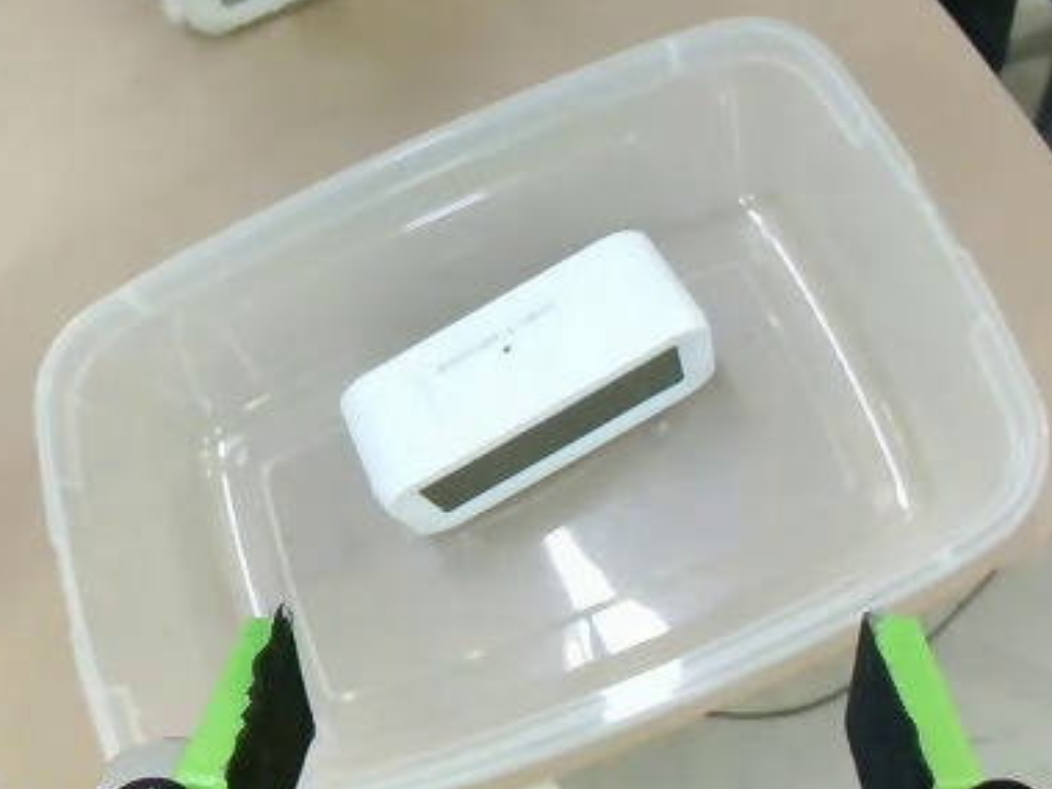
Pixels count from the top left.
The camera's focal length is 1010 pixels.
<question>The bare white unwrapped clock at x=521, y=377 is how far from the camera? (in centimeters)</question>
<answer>35.2</answer>
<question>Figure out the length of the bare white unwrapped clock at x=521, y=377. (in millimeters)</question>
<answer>132</answer>
